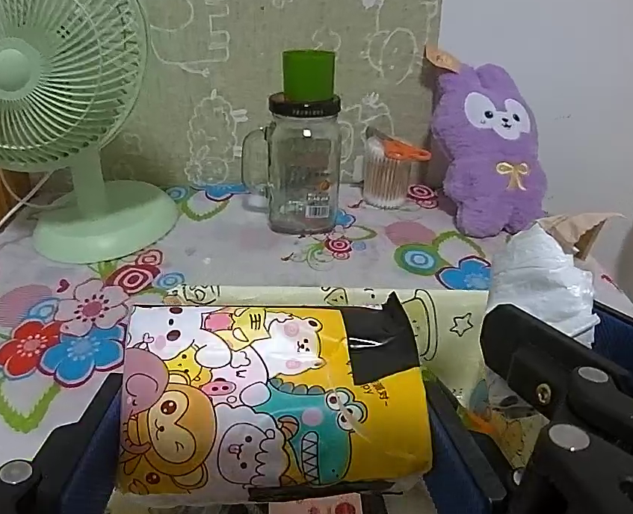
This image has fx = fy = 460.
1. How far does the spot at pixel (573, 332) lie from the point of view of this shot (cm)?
11.2
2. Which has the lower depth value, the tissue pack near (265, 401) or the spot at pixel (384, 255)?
tissue pack near (265, 401)
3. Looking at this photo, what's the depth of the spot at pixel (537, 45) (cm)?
52.9
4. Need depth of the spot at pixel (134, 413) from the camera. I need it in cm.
9.1
